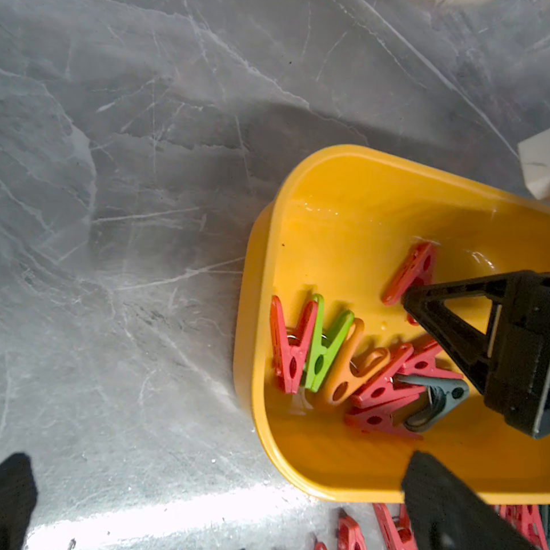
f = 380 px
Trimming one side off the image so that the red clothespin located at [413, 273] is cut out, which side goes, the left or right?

Right.

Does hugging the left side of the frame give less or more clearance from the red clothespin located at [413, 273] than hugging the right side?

More.

